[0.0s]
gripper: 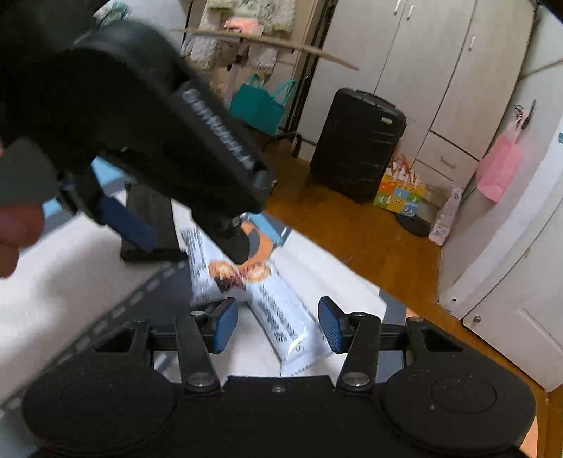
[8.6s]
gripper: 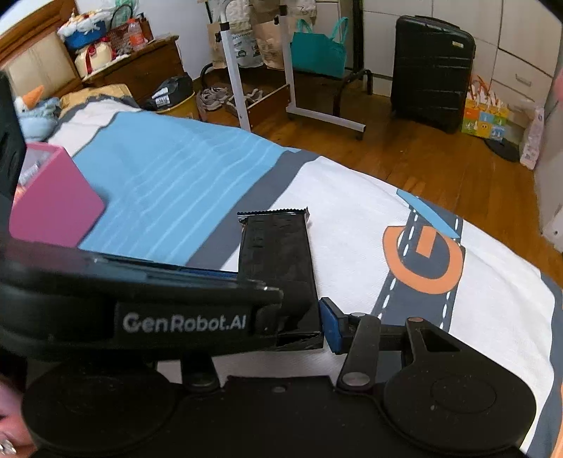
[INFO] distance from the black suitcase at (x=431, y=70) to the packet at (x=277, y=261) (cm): 118
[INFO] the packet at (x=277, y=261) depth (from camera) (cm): 16
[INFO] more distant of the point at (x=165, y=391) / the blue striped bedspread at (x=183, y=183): blue striped bedspread at (x=183, y=183)
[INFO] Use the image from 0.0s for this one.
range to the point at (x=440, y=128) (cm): 108
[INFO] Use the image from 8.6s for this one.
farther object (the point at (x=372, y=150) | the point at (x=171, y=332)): point at (x=372, y=150)
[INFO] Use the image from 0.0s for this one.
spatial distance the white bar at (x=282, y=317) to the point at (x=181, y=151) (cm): 14
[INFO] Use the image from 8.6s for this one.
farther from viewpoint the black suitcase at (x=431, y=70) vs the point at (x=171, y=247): black suitcase at (x=431, y=70)
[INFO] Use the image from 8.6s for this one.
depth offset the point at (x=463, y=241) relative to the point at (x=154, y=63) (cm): -66
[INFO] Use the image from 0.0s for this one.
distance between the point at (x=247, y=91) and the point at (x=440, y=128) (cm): 101
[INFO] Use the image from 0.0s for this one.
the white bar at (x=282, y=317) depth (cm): 18
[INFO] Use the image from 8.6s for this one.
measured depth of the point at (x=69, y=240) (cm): 25
